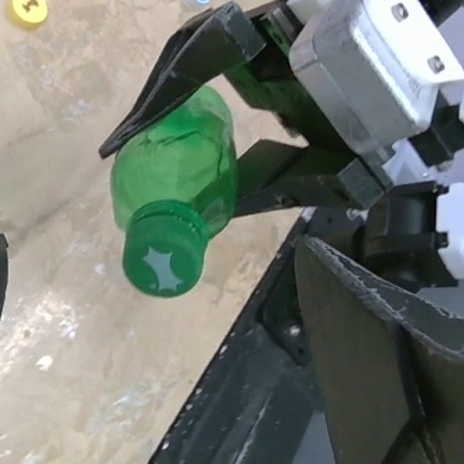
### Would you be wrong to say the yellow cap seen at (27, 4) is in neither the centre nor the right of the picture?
no

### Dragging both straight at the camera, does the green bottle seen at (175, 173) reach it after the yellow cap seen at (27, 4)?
no

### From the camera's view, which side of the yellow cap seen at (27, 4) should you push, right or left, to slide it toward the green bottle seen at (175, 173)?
left

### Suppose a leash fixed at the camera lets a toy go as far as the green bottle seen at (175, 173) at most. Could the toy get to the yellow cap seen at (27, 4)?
no

